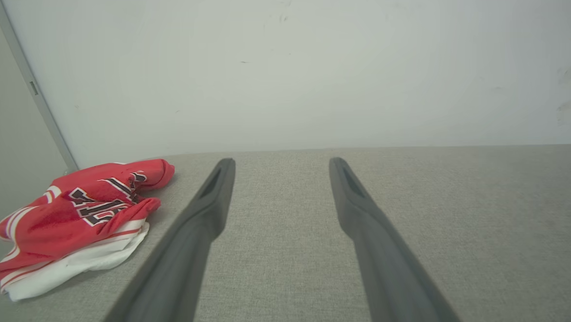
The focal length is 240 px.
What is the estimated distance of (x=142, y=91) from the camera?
2.084 ft

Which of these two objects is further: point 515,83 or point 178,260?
point 515,83

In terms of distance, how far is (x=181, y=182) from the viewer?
1.305 feet

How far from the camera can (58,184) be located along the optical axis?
13.54 inches

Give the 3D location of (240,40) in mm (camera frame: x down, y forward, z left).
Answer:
(-291, 558, 109)

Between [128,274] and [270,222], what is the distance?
0.16m

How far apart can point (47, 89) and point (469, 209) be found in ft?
3.33

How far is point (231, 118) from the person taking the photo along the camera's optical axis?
0.66m

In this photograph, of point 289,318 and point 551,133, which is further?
point 551,133

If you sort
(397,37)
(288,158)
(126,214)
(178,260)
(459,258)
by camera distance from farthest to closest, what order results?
(397,37), (288,158), (126,214), (459,258), (178,260)

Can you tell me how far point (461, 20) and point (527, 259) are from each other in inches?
20.85

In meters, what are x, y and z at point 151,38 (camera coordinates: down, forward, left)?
(-0.302, 0.567, 0.332)

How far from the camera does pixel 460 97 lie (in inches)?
23.07

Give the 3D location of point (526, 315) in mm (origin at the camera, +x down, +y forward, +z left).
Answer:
(128, 183, -199)

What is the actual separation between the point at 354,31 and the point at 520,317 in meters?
0.56

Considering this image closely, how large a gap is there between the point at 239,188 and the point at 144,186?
14.1 centimetres

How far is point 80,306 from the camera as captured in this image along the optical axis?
0.737 feet

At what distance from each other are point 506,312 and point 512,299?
0.052 ft

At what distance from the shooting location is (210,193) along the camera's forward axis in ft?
0.28

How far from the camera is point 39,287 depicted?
235 millimetres

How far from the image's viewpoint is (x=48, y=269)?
0.24 metres

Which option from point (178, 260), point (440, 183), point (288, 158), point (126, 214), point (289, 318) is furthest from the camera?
point (288, 158)

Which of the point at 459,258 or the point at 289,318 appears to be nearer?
the point at 289,318
